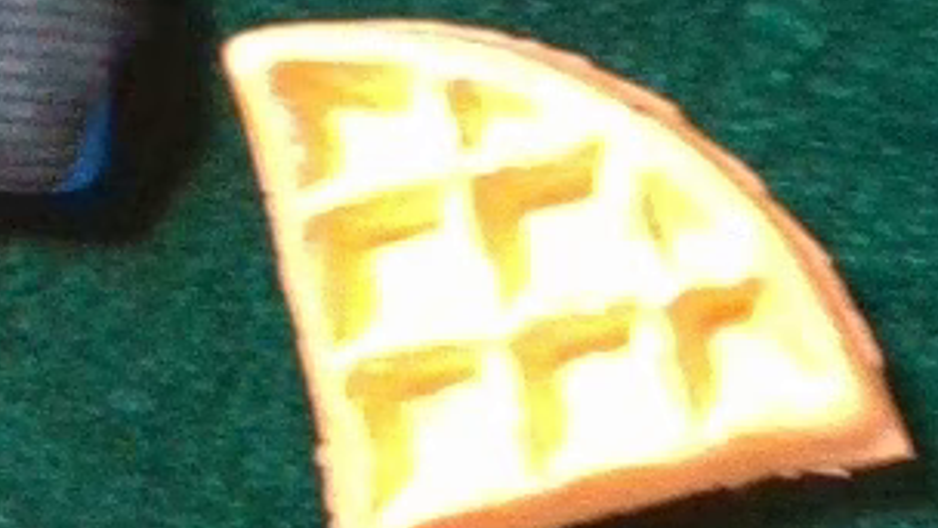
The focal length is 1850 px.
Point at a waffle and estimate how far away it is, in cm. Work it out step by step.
Position in the image: (566, 322)
Edge pixels: (294, 314), (770, 197)
Apparent size = sqrt((770 - 294)**2 + (314 - 197)**2) = 490 px
Actual size ~ 7.1 cm
Depth = focal length * actual size / apparent size = 1850 * 7.1 / 490 = 26.8 cm
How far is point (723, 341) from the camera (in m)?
0.27
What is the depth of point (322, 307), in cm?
26.7
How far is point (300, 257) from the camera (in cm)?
26.8
